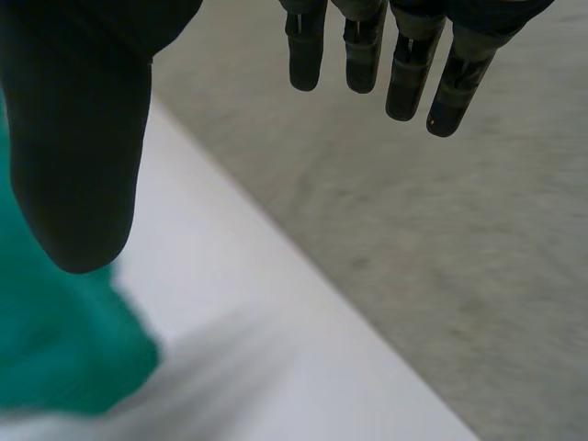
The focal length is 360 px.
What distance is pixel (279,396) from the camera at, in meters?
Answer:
0.439m
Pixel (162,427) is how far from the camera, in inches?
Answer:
13.9in
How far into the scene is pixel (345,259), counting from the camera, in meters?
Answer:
0.698m
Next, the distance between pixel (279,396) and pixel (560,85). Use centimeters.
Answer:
59.2cm
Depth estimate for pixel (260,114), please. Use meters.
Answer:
0.755m
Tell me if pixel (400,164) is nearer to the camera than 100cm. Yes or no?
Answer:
Yes
